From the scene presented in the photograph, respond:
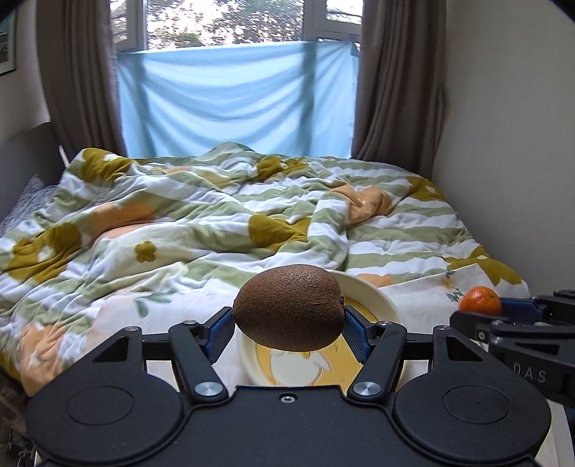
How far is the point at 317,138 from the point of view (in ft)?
4.488

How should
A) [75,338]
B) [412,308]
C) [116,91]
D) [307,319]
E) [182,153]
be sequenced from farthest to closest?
1. [182,153]
2. [116,91]
3. [75,338]
4. [412,308]
5. [307,319]

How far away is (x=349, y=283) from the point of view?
347 mm

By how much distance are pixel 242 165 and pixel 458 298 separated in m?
0.916

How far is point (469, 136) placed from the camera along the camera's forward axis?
0.869 m

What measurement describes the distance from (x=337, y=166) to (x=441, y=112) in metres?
0.602

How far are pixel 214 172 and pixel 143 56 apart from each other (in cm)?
85.2

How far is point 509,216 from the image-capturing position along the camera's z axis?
2.322ft

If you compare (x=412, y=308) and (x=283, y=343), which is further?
(x=412, y=308)

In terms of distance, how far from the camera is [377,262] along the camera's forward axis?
679 millimetres

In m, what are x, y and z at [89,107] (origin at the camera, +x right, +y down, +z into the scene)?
(-0.985, -0.711, 0.908)

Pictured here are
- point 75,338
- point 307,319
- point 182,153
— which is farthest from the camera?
point 182,153

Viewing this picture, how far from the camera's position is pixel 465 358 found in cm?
7.5

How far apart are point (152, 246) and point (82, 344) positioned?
319 millimetres

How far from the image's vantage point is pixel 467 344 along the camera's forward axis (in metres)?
0.078

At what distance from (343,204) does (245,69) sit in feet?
2.975

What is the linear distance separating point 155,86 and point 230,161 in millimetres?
678

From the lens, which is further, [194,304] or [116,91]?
[116,91]

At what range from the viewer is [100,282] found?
576 millimetres

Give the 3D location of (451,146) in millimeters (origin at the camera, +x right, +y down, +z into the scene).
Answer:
(755, -487, 1006)

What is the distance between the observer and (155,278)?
611 millimetres

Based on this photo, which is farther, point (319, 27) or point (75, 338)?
point (319, 27)

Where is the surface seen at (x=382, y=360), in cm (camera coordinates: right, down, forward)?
(3.0, 3.4, 7.5)
